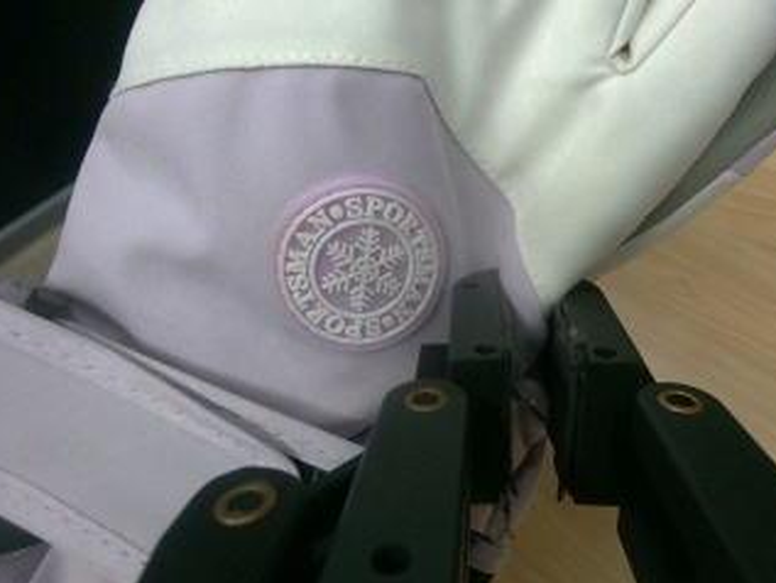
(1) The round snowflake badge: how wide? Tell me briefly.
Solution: Close to 1.0 in.
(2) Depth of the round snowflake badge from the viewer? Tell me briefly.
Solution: Roughly 3.5 in from the viewpoint.
